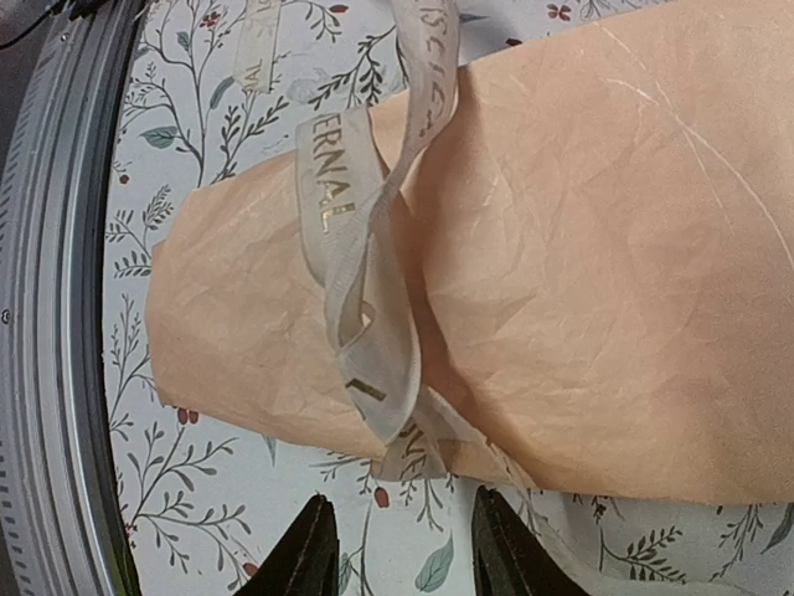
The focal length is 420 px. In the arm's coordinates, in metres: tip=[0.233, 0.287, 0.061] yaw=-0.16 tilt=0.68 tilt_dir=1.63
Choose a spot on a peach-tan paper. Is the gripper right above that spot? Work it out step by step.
Peach-tan paper: pixel (593, 224)
Where the gripper would land: (419, 487)
Gap right in the image ≈ 0.050 m
Gap up in the image ≈ 0.068 m
Image right, in the arm's axes = (cos(yaw), sin(yaw)) = (cos(-0.16), sin(-0.16)) = (0.987, -0.159)
Image up, in the arm's axes = (-sin(yaw), cos(yaw)) = (0.159, 0.987)
Move = gap right × image right + gap up × image up = 0.050 × (0.987, -0.159) + 0.068 × (0.159, 0.987) = (0.060, 0.059) m
Target = tip + move = (0.233, 0.287) + (0.060, 0.059) = (0.293, 0.346) m
Length of the move = √(0.060² + 0.059²) = 0.084 m
Lined up (within 0.02 m)? 0.084 ≥ 0.02, so no
